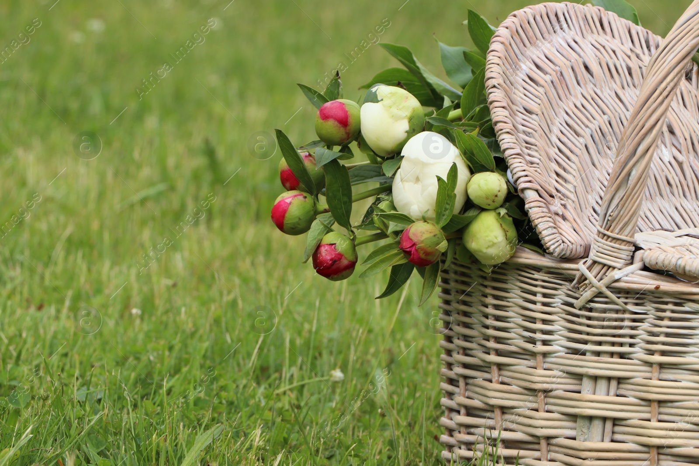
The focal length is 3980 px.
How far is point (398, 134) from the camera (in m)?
2.529
